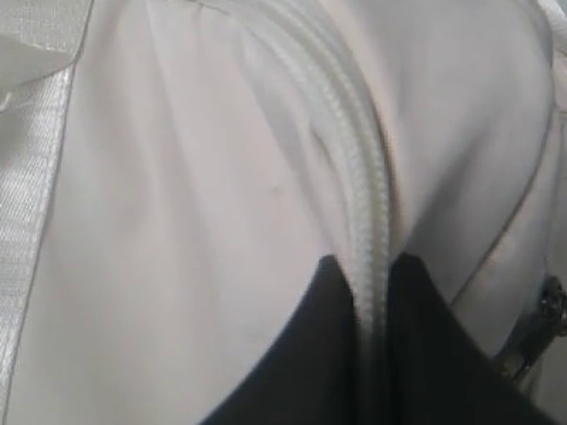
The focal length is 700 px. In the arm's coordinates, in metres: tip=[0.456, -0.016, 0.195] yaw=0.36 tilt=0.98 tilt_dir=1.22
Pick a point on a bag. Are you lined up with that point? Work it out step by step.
Bag: pixel (111, 177)
Going straight down, the gripper lands at: (26, 332)
Gap right in the picture ≈ 0.019 m
Gap up in the picture ≈ 0.054 m
Picture right, in the arm's axes = (cos(yaw), sin(yaw)) = (cos(0.36), sin(0.36)) = (0.936, 0.352)
Picture up, in the arm's axes = (-sin(yaw), cos(yaw)) = (-0.352, 0.936)
Move = gap right · picture right + gap up · picture up = 0.019 · (0.936, 0.352) + 0.054 · (-0.352, 0.936) = (-0.001, 0.057) m
Goal = tip + move = (0.456, -0.016) + (-0.001, 0.057) = (0.455, 0.041) m
Length of the move = √((-0.001)² + 0.057²) = 0.057 m
Lined up (within 0.02 m)? 0.057 ≥ 0.02, so no
